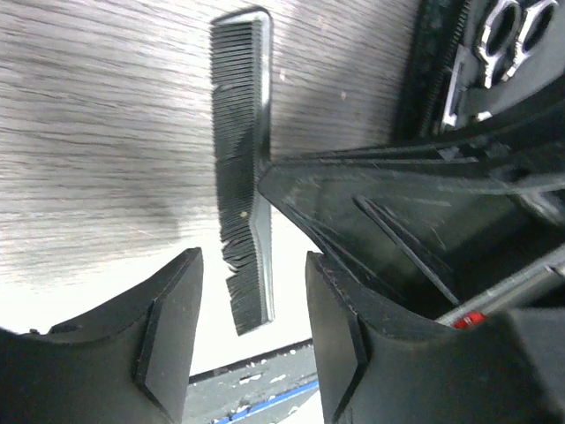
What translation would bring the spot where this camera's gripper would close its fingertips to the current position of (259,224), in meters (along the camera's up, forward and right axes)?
(0.013, 0.029, 0.002)

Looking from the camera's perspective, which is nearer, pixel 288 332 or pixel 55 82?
pixel 55 82

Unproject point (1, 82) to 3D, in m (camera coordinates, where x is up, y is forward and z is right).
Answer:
(0.033, 0.091, -0.071)

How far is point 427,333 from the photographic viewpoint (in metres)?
0.070

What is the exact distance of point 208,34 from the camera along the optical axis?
0.377 feet

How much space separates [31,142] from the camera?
0.336ft

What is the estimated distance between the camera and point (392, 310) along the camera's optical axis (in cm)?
8.8

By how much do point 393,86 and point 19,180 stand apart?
0.154m

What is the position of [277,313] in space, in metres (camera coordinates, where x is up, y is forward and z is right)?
(-0.062, 0.236, -0.003)

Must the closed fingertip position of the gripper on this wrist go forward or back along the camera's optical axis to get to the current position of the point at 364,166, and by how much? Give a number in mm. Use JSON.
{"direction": "back", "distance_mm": 20}

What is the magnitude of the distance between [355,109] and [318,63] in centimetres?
3.4

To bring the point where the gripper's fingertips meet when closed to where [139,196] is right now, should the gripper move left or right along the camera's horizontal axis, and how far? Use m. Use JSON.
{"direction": "left", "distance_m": 0.038}

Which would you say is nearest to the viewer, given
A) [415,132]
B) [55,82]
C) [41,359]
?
[41,359]

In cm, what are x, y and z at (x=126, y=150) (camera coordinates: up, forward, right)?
(2.0, 12.0, -5.0)

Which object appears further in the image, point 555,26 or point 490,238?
point 555,26

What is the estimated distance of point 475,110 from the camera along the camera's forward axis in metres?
0.213

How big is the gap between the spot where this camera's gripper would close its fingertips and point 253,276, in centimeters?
5.2

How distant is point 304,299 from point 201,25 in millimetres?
176

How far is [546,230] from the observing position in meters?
0.120

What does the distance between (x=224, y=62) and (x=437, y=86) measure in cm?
10.5

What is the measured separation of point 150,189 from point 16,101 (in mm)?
49

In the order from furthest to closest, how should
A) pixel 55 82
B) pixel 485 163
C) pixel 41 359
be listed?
pixel 485 163 → pixel 55 82 → pixel 41 359

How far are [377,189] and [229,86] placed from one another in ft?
0.200

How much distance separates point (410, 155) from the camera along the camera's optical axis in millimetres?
147

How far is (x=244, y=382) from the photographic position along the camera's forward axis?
26.4 centimetres

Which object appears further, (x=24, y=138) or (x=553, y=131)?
(x=553, y=131)

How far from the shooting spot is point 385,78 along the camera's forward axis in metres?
0.172
